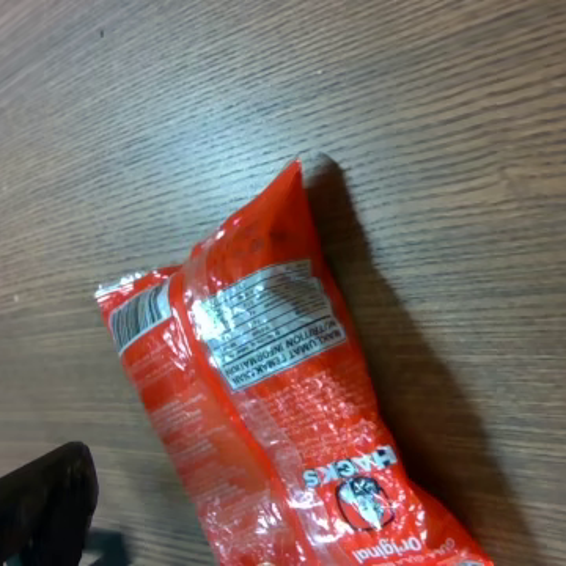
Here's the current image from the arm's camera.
Q1. After going 4cm forward, am I still short of the orange pack at (228,323)?
[A] Yes
[B] No
A1. A

Q2. From the tips of the fingers, how far is it to the white printed label at (268,324)?
[A] 4.5cm
[B] 6.7cm
A2. B

Q3. Which side of the fingers is the orange pack at (228,323) on, and how far over?
[A] 3.5cm right
[B] 3.5cm left
A3. B

